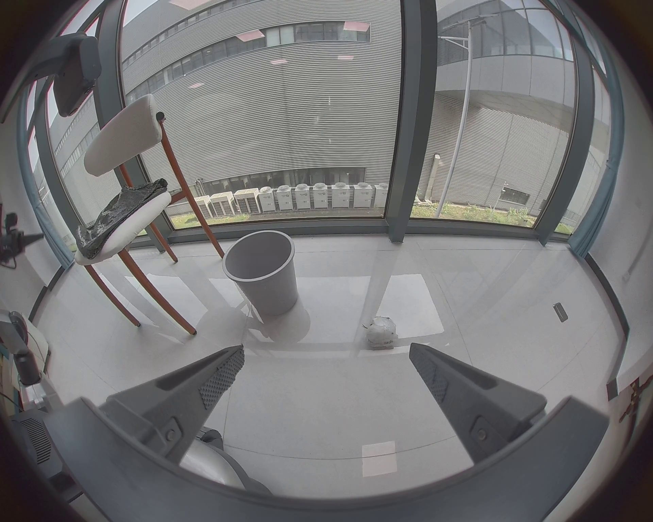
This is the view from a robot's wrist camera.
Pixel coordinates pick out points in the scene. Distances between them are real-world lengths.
The distance of the point at (202, 158) from the point at (319, 412) is about 0.883 m.
The distance of the point at (472, 237) from the point at (315, 272) is about 0.742 m.
The distance of the point at (408, 242) from the point at (316, 285) is about 0.399 m.
Out of the point at (486, 297) and the point at (408, 242), the one further from the camera is the point at (408, 242).
From the camera's viewpoint, the closer of the point at (202, 158) and the point at (319, 412) is the point at (319, 412).
Of the point at (315, 272) and the point at (472, 237), the more distant from the viewpoint is the point at (472, 237).
